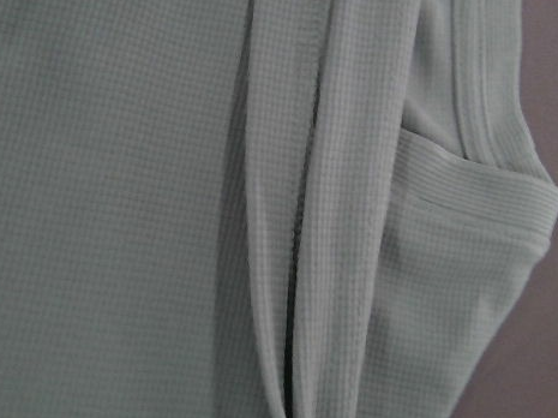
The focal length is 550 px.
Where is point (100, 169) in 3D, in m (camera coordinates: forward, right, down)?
(0.162, -0.053, -0.012)

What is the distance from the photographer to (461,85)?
0.191m

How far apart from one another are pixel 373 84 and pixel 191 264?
80mm

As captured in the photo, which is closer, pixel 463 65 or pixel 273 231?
pixel 273 231

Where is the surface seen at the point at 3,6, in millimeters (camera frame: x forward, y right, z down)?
(157, -80, -58)

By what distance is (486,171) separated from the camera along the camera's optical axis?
7.51 inches

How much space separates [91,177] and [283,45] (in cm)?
7.2

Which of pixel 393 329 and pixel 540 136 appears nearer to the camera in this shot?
pixel 393 329

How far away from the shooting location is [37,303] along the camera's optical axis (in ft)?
0.510

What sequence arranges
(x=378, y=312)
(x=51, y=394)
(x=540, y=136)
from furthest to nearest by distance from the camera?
(x=540, y=136)
(x=378, y=312)
(x=51, y=394)

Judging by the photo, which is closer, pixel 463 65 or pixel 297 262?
pixel 297 262

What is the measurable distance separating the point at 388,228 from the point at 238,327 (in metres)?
0.058

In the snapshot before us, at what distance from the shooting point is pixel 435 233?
185mm

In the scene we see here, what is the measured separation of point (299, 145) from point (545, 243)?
9.1cm

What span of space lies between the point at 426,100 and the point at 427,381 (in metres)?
0.092

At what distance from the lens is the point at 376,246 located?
0.553 feet

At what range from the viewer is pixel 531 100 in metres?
0.202

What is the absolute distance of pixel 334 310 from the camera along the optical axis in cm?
16.5

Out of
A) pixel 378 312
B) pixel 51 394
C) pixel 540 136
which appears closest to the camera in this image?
pixel 51 394

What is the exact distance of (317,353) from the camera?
0.162 metres

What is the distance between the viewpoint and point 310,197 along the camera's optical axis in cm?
16.8

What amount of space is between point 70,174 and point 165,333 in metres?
0.055

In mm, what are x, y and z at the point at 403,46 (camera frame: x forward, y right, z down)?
(178, 39, -52)
